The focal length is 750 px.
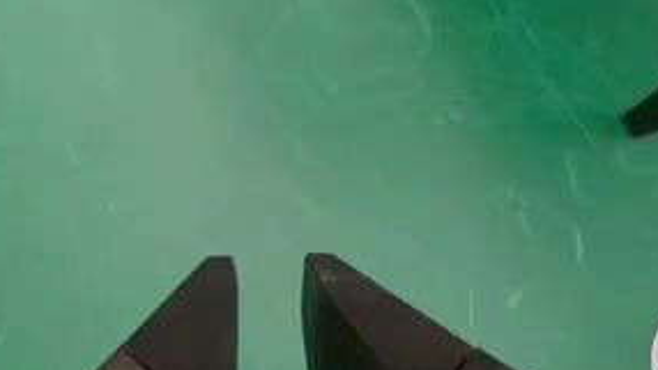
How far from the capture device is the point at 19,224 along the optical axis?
28.5 centimetres

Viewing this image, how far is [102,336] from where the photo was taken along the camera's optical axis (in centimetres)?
27.9

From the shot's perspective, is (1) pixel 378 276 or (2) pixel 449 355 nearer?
(2) pixel 449 355

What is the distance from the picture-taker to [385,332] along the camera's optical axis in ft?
0.266

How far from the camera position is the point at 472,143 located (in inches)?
12.68

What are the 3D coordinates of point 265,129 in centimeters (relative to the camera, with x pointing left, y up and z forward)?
(2.7, 2.3, 31.1)

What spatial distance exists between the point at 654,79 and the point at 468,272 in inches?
4.70

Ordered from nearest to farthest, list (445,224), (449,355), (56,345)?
(449,355) → (56,345) → (445,224)

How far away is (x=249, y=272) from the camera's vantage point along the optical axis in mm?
294

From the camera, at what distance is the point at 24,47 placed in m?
0.305

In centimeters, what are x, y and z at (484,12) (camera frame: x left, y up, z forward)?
(-6.6, 7.6, 33.9)

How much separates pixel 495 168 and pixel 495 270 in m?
0.042

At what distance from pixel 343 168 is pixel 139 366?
0.245m

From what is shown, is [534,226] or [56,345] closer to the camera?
[56,345]

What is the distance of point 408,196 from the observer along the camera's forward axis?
1.023 feet

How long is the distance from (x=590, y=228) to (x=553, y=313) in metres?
0.038

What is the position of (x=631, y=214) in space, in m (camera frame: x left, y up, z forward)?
(-0.118, -0.011, 0.323)

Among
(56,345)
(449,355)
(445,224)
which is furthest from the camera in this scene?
(445,224)

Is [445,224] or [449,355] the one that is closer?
[449,355]

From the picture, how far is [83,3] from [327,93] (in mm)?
115

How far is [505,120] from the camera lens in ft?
1.071

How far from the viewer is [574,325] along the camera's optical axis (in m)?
0.307

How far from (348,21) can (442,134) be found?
0.208 ft
